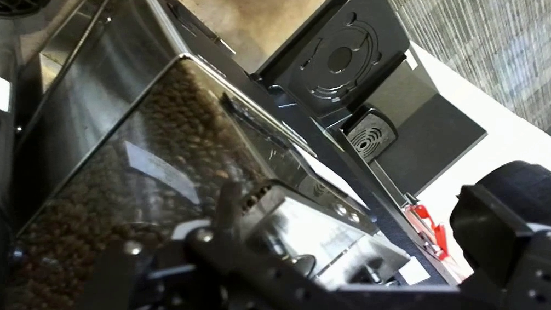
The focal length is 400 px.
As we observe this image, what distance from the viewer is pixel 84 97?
360 mm

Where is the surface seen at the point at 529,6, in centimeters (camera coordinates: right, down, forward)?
(142.3, -83.1, 225.3)

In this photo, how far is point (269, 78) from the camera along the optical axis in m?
0.672

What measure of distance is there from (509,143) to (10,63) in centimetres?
84.9

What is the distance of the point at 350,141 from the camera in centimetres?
87.1

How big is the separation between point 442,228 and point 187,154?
51.0 centimetres

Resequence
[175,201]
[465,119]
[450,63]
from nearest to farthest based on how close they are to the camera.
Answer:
[175,201], [465,119], [450,63]

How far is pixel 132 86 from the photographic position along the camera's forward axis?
1.045 feet

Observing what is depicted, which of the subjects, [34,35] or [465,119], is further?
[465,119]

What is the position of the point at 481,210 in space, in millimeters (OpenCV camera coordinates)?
(73, 19, 141)

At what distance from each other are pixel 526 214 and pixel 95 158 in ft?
1.346

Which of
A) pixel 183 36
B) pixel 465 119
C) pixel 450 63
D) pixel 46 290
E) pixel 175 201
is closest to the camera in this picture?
pixel 175 201

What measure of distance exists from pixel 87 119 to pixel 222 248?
0.915 ft

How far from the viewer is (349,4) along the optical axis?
2.123 ft

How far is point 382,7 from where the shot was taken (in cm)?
67.9

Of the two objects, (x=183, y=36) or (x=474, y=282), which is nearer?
(x=183, y=36)

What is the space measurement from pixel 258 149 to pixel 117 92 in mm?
163

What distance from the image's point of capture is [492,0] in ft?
6.853

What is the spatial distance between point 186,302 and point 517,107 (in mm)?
3413

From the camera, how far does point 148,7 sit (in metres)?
0.365

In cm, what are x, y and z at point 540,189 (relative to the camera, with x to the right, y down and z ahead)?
(27.8, 3.7, 42.0)

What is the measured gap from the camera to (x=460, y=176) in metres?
0.858

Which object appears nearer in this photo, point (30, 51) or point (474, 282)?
point (474, 282)
